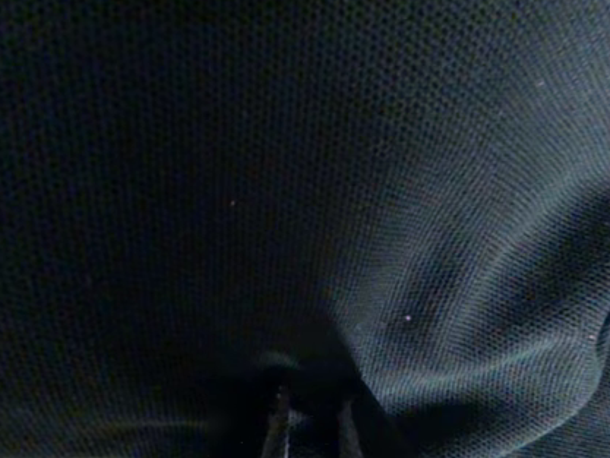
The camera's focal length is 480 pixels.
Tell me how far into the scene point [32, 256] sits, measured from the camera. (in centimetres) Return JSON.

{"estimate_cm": 7.3}

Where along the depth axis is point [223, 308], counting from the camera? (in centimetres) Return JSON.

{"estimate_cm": 8.4}

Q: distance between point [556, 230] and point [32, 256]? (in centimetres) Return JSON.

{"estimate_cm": 9.6}

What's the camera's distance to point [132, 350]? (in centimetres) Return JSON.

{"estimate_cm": 8.5}

